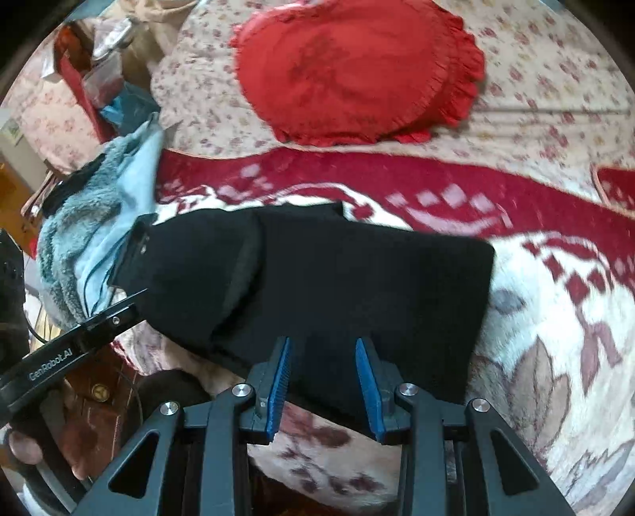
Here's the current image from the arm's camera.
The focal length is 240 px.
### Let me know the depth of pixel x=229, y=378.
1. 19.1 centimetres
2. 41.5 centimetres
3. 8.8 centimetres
1. 19.1 centimetres

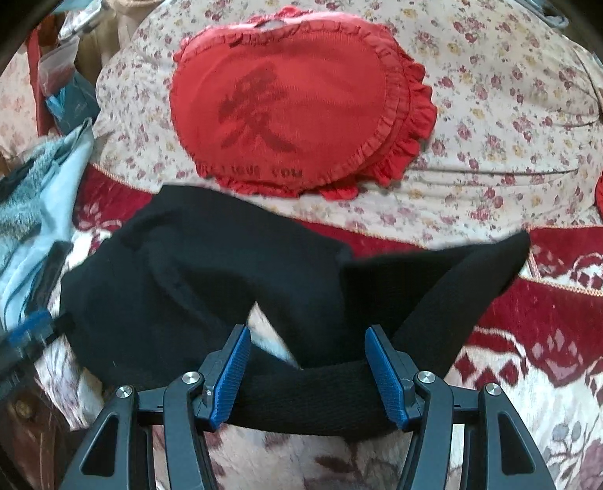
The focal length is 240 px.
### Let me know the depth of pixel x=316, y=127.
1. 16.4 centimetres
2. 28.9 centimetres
2. 28.9 centimetres

